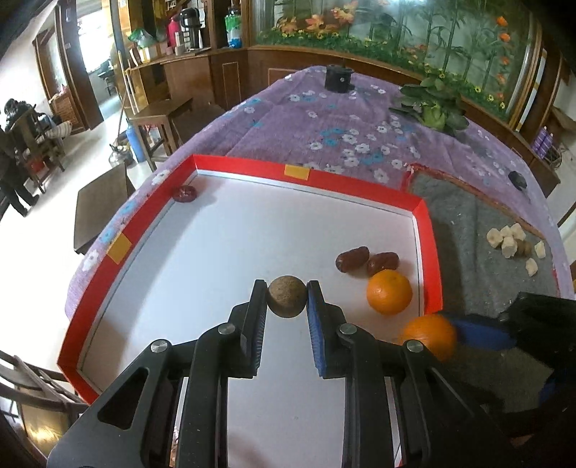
* **the leafy plant @ [437, 107] z distance from camera:** 31.1 cm
* **camera-to-small round brown fruit @ [286, 297] distance:** 10.5 cm
* **the black cup @ [338, 78] distance from viewpoint:** 39.5 cm
* **the purple flowered cloth @ [323, 122] distance from lens:** 32.4 cm
* **far object the spot at [129, 336] vs the red-rimmed tray @ [345, 183]:** the red-rimmed tray @ [345, 183]
